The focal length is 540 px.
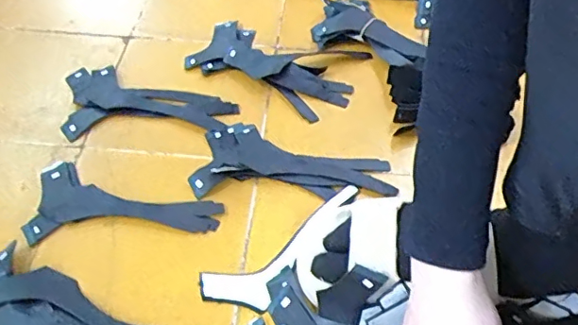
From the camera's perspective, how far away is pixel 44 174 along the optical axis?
0.57 meters

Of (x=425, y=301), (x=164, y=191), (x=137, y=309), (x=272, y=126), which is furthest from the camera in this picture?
(x=272, y=126)

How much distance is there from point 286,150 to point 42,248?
0.27 m

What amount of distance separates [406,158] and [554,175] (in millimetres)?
282

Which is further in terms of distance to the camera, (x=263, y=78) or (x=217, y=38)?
(x=217, y=38)

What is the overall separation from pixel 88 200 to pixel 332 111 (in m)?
0.29

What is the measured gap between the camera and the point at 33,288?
1.559ft

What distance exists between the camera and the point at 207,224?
0.54 metres

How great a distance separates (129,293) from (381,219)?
26.1 centimetres

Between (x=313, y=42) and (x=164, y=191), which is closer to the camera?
(x=164, y=191)

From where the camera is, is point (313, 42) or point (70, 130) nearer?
point (70, 130)

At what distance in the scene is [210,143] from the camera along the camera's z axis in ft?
2.00

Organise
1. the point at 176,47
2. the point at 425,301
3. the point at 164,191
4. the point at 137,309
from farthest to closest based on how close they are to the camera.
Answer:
1. the point at 176,47
2. the point at 164,191
3. the point at 137,309
4. the point at 425,301

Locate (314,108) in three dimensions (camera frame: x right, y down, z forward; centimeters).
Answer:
(3.2, -6.6, 65.2)

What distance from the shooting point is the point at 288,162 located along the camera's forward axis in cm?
58.9

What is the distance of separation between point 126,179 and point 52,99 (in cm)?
16.8

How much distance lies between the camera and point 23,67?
0.68m

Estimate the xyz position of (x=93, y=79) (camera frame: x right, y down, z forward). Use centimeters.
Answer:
(-24.3, -10.2, 66.6)

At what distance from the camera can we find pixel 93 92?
653 millimetres

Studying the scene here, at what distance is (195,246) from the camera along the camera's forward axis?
0.53 m

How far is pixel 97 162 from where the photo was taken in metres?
0.59

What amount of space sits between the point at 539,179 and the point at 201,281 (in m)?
0.30

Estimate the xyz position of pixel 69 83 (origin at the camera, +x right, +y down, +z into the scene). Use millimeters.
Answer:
(-274, -98, 671)
